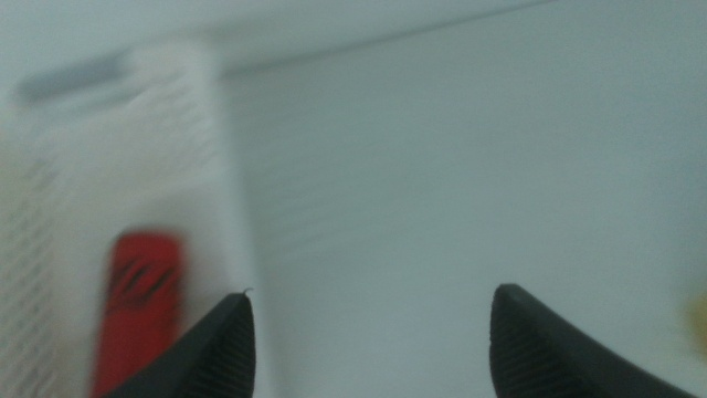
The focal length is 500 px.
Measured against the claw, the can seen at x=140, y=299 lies left.
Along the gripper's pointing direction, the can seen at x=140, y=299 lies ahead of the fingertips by 21.3 cm.
